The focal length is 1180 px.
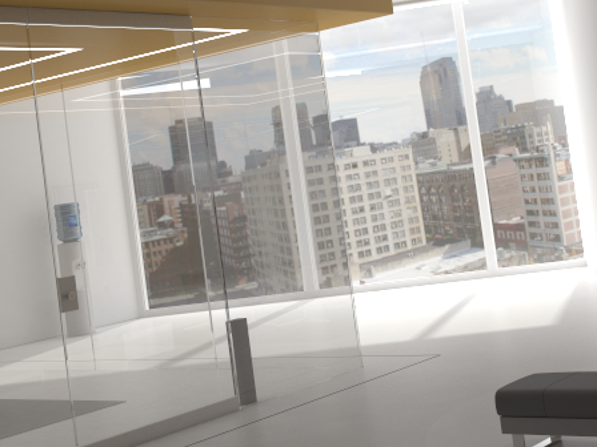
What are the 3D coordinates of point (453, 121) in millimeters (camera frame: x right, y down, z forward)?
(2418, -1590, 18335)

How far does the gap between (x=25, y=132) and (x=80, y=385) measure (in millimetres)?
1853

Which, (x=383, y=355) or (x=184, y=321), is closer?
(x=184, y=321)

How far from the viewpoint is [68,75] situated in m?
8.70

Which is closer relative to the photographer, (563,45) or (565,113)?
(563,45)

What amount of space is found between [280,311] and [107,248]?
2029 mm

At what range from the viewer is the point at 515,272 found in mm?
18263

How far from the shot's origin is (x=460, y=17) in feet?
59.7

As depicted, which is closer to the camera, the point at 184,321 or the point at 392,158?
the point at 184,321

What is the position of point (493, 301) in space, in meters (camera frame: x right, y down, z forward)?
(2.48, 0.98, 15.13)

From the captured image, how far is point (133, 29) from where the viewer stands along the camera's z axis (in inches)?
364

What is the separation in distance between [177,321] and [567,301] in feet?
20.7

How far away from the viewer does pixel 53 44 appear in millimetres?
8608

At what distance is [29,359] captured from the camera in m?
8.25

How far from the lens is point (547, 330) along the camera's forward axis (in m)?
12.0

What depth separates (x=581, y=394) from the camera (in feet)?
22.0

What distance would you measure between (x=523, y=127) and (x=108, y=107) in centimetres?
1044

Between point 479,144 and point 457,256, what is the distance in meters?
1.77

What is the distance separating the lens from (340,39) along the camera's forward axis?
18.5 meters

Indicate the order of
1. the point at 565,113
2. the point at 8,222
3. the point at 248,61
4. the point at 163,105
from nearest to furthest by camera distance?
the point at 8,222 < the point at 163,105 < the point at 248,61 < the point at 565,113

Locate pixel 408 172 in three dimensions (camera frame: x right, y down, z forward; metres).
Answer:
(1.72, -0.81, 18.48)

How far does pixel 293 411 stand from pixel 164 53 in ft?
9.96

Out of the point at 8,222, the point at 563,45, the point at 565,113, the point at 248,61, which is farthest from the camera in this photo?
the point at 565,113
